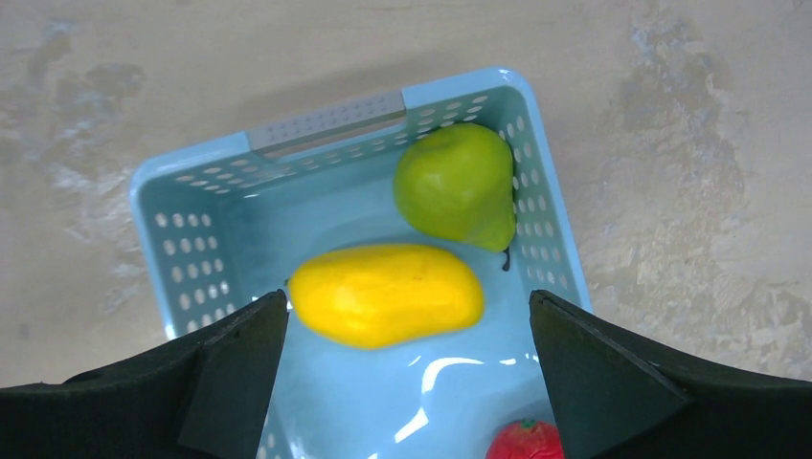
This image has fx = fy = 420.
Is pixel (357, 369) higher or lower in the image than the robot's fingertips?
Lower.

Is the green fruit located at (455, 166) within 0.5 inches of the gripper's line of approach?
No.

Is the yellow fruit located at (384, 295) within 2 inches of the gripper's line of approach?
No.

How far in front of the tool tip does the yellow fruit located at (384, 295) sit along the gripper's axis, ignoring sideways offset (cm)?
5.5 centimeters.

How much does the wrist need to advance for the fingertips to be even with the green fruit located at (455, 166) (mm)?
96 millimeters.

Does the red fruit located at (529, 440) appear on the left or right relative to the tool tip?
Right.

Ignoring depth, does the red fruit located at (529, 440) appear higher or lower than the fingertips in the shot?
Lower.

